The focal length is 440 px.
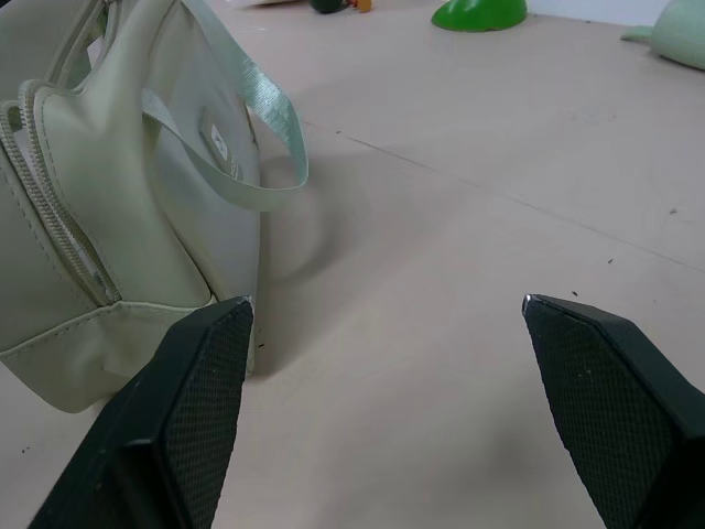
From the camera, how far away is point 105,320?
15.6 centimetres

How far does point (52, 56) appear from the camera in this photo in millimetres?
192

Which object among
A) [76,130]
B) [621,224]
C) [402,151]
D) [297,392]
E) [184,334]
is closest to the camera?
[184,334]

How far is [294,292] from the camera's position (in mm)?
244

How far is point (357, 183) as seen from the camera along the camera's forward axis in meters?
0.320

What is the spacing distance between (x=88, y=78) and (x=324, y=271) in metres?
0.145

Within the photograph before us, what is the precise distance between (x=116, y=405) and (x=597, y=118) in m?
0.403

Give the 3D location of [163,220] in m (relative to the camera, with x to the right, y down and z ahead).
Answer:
(-0.063, -0.015, 0.148)

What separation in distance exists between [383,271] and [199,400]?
0.188m

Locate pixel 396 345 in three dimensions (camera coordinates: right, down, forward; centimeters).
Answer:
(2.2, 3.9, 20.9)

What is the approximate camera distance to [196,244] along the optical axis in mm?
160

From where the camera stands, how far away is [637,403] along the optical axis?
0.211ft

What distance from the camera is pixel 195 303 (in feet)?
0.531

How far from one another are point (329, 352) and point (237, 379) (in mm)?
126

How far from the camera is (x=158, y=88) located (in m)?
0.163

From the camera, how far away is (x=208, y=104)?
0.215 metres

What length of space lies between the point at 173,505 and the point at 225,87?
238 millimetres

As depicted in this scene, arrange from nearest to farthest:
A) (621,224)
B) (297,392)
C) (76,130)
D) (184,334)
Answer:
1. (184,334)
2. (76,130)
3. (297,392)
4. (621,224)

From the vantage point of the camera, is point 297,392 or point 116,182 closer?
point 116,182

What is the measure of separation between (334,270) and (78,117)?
150 mm

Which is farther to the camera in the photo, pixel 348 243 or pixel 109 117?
pixel 348 243

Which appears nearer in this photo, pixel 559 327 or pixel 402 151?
pixel 559 327

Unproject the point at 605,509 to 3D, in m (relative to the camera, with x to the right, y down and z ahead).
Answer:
(0.043, 0.041, 0.072)
